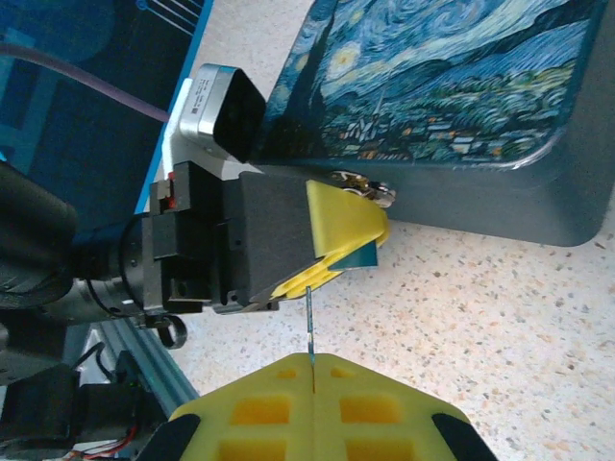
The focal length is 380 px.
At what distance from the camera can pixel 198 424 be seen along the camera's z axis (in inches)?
2.41

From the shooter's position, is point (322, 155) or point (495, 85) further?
point (322, 155)

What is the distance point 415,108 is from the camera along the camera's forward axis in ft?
0.481

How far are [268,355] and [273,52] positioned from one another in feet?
1.107

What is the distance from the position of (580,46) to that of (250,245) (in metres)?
0.133

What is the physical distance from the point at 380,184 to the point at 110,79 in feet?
2.154

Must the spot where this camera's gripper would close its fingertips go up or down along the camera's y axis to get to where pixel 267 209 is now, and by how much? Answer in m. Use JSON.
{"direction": "up", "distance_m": 0.045}

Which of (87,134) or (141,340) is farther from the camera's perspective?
(87,134)

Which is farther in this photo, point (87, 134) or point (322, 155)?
point (87, 134)

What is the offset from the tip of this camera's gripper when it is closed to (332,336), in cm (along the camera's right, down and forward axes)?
(1.5, 3.7, 17.2)

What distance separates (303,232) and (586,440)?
14.3cm

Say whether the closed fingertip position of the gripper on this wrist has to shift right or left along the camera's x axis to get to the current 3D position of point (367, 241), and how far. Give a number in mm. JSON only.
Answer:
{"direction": "right", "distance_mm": 25}

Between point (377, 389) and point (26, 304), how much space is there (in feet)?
0.609

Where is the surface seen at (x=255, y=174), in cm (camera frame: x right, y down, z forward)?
(-2.5, -2.7, 17.2)

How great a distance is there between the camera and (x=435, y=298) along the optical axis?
21.4cm

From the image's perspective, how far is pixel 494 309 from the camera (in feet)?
0.622

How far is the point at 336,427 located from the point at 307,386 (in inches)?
0.54

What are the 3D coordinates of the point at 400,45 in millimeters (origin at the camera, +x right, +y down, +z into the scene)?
(41, -85, 168)

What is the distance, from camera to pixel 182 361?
41.4 cm

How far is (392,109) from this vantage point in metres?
0.156

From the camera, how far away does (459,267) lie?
0.685ft

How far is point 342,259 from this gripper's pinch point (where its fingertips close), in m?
0.090

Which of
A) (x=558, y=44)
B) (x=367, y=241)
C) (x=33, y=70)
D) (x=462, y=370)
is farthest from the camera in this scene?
(x=33, y=70)

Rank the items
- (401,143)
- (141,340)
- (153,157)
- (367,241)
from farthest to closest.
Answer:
(153,157) > (141,340) > (367,241) > (401,143)

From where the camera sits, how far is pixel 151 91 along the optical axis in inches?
27.25

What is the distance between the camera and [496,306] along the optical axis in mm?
189

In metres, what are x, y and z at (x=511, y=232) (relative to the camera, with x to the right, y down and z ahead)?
(0.093, -0.001, 0.172)
